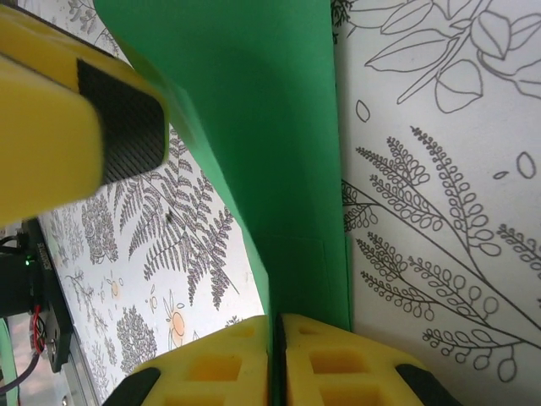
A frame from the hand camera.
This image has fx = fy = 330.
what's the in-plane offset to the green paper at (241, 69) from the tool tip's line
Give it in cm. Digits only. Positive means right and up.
[-1, +7]

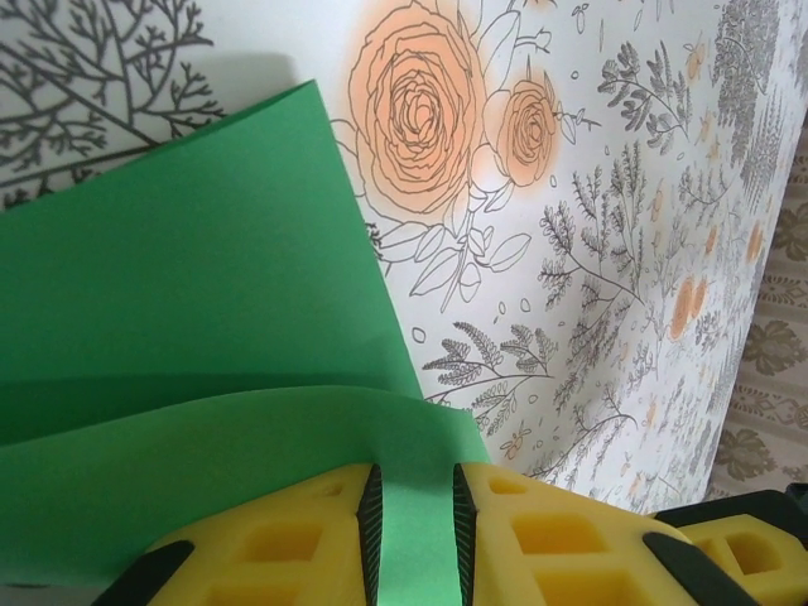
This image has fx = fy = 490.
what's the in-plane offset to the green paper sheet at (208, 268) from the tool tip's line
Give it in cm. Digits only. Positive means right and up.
[-3, +5]

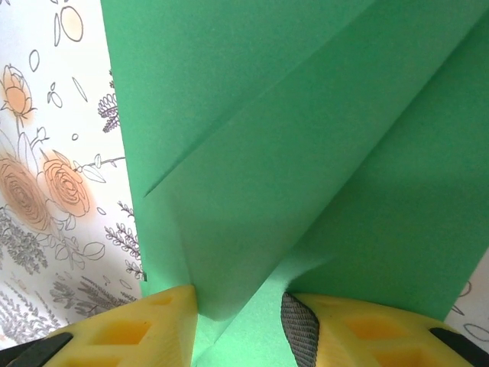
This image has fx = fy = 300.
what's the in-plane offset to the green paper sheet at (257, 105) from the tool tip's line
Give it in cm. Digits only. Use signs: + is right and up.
[+0, +6]

